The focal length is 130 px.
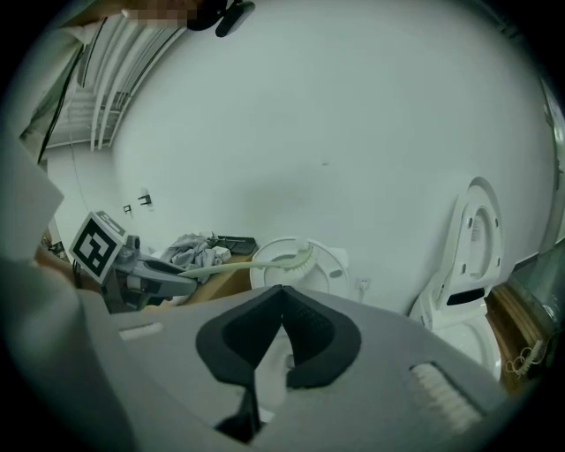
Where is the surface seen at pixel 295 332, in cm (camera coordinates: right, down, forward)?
(1.0, 8.5, 8.5)

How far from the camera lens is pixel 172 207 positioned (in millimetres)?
929

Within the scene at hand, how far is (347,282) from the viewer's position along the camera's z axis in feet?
1.192

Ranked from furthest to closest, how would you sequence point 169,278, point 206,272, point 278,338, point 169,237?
point 169,237 → point 278,338 → point 206,272 → point 169,278

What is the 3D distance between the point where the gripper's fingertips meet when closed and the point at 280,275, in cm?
37.4

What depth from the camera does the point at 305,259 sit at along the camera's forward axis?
0.927ft

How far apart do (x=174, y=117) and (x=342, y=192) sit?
1.206 metres

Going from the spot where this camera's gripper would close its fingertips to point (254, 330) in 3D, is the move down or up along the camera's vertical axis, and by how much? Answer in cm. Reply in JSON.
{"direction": "down", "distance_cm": 1.8}

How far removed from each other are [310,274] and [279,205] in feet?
1.090

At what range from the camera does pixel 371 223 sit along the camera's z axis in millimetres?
504

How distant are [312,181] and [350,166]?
158 millimetres

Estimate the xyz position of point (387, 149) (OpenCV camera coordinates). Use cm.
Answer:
(39.6, -27.2, 39.5)

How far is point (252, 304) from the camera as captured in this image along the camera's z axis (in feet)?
0.249

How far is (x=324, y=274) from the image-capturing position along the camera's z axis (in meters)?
0.387

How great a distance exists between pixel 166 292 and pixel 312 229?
0.549 meters

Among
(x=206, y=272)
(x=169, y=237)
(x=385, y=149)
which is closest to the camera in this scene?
(x=206, y=272)

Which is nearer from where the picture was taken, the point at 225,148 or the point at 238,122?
the point at 238,122

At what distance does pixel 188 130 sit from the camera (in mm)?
653

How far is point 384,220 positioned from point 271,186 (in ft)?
1.680

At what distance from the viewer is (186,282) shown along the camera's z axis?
165 millimetres

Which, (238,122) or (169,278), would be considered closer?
(169,278)

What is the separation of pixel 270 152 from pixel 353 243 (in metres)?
0.545

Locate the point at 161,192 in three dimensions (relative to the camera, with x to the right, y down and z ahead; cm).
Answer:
(-109.3, -25.7, 94.9)

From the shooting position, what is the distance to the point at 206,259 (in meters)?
0.550

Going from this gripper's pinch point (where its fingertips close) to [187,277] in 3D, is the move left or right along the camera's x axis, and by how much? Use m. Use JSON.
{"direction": "left", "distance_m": 0.145}

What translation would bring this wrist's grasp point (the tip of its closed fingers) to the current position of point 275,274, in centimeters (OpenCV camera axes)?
(-1.7, 13.8, 35.2)

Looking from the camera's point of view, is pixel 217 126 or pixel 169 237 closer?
pixel 217 126
